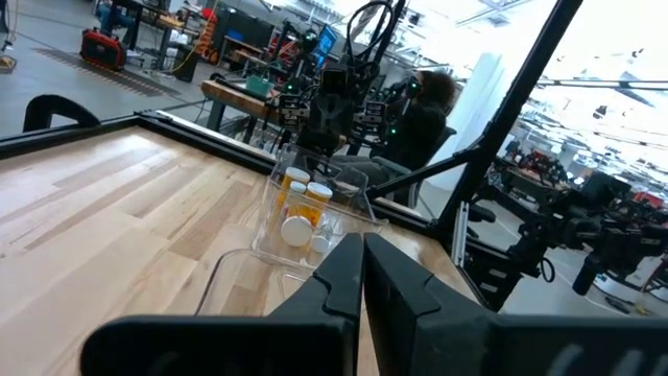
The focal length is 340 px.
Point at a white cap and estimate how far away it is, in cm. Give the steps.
Pixel: (295, 229)
Endpoints: (281, 231), (312, 231)
Size in pixels = 312 - 281 = 31 px
Real size: about 4.7 cm
Distance from the camera = focal length * real size / size in pixels = 340 * 4.7 / 31 = 51.5 cm
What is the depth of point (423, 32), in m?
5.130
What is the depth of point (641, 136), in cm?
414.0
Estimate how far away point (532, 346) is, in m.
0.036
